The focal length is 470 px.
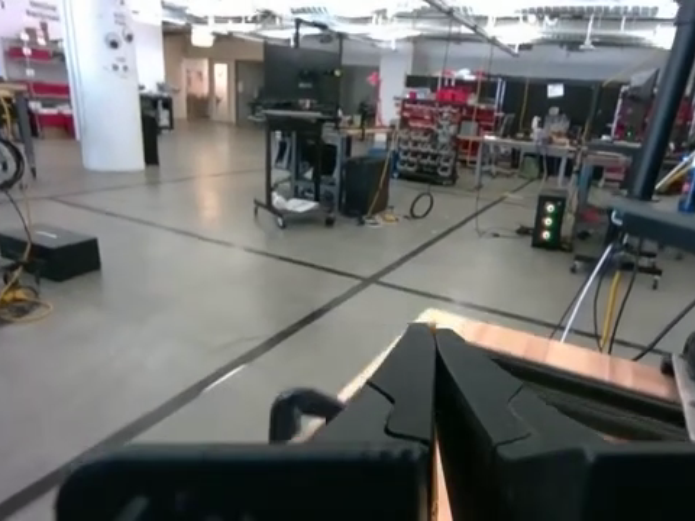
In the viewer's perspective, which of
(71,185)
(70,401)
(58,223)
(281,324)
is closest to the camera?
(70,401)

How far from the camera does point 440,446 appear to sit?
3.50 inches

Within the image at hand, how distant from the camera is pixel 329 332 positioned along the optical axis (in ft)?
7.925

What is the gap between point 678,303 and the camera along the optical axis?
112.44 inches

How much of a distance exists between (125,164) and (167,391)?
14.079 ft

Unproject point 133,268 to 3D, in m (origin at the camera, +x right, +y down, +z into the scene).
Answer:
(-1.340, 0.051, 3.075)

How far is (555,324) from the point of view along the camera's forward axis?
2551 mm

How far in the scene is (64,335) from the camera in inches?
90.04

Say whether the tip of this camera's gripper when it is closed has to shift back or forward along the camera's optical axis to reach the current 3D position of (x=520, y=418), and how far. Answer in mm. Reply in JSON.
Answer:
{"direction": "back", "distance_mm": 45}

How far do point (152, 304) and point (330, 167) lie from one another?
2.391 meters

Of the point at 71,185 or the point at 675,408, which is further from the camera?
the point at 71,185

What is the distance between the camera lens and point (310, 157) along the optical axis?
176.50 inches

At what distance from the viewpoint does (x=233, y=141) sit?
608.1 centimetres

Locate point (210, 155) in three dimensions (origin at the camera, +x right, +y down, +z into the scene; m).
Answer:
(-1.710, -1.322, 6.083)

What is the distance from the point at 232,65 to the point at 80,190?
2204 mm

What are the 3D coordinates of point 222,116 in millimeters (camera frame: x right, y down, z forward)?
(-1504, -1746, 5837)

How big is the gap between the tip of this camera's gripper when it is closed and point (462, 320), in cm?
56.5

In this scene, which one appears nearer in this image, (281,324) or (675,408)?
(675,408)

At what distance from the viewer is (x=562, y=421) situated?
62 millimetres

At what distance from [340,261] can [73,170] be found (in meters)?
3.836

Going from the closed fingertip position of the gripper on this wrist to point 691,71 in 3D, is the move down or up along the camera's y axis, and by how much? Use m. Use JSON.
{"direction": "up", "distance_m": 0.369}

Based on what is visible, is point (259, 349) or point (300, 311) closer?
point (259, 349)

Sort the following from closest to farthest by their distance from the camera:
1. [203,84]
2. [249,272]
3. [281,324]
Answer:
[281,324], [249,272], [203,84]

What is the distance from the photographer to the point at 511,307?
2.740 meters

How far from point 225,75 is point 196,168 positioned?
3.771 feet

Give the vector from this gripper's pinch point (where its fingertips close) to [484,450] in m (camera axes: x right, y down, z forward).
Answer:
(0.000, 0.007, -0.044)

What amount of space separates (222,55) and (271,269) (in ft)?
11.971
